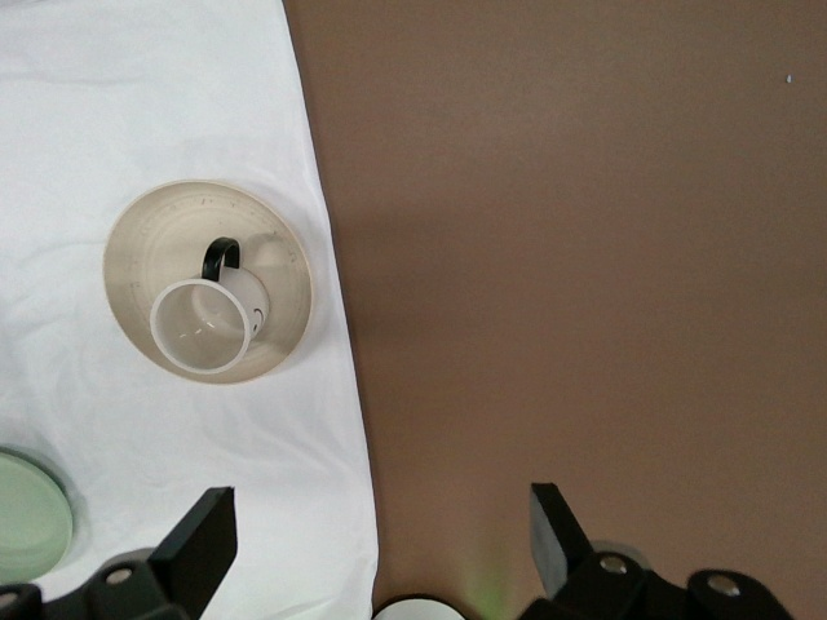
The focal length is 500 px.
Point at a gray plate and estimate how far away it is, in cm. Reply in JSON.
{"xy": [149, 246], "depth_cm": 53.9}
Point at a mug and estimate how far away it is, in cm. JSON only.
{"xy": [206, 328], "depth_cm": 56.7}
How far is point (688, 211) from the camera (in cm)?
52.9
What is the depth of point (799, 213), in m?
0.528
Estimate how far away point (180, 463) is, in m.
0.625
